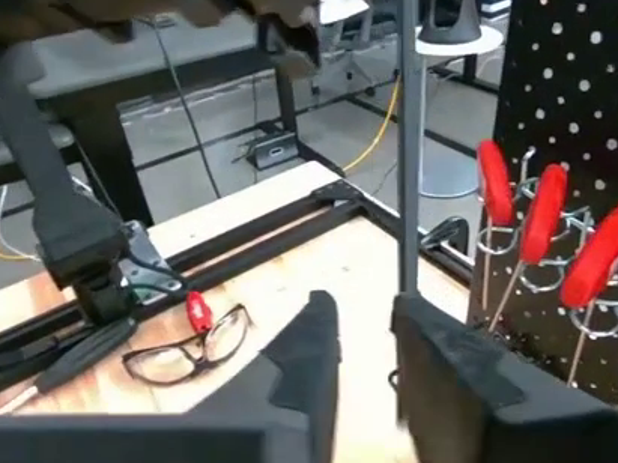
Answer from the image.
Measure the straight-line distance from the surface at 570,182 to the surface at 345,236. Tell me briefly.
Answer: It comes to 0.41 m.
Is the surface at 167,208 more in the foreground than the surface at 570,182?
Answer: no
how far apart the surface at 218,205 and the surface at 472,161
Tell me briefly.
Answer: About 1.91 m apart.
